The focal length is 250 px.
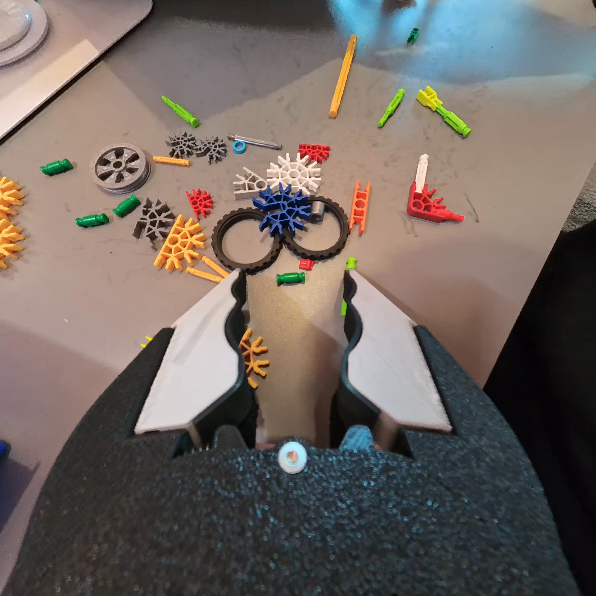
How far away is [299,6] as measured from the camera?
0.748 ft

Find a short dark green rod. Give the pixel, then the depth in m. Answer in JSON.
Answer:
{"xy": [290, 278], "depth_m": 0.153}

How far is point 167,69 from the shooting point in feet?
0.68

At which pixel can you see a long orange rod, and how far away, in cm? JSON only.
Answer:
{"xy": [343, 75], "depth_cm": 19.9}

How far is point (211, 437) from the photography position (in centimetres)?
6.6

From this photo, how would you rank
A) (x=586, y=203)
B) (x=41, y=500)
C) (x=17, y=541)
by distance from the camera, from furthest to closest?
(x=586, y=203) → (x=17, y=541) → (x=41, y=500)

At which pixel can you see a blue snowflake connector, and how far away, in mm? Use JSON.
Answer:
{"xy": [283, 208], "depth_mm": 162}

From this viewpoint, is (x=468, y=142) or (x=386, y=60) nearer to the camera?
(x=468, y=142)

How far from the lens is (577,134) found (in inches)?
7.50

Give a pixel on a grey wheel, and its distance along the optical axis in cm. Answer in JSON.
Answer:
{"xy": [121, 167], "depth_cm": 17.3}

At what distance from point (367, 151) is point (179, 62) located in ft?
0.58

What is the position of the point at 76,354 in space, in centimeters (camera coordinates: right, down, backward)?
(-12.9, 3.3, -14.5)

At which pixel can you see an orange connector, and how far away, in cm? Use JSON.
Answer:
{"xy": [255, 358], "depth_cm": 14.5}

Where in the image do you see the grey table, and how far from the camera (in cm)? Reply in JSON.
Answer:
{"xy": [419, 274], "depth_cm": 16.0}

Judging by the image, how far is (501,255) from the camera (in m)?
0.16

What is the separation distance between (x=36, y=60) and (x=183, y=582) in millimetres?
348

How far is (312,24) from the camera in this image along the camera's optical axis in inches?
8.74

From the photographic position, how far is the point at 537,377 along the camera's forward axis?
147 millimetres

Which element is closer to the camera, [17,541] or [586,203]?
[17,541]

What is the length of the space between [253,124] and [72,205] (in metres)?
0.14

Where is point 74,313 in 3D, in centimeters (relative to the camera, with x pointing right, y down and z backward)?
(-13.6, 1.0, -15.2)

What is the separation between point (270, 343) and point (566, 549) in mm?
178

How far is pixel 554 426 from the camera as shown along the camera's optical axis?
0.447 ft
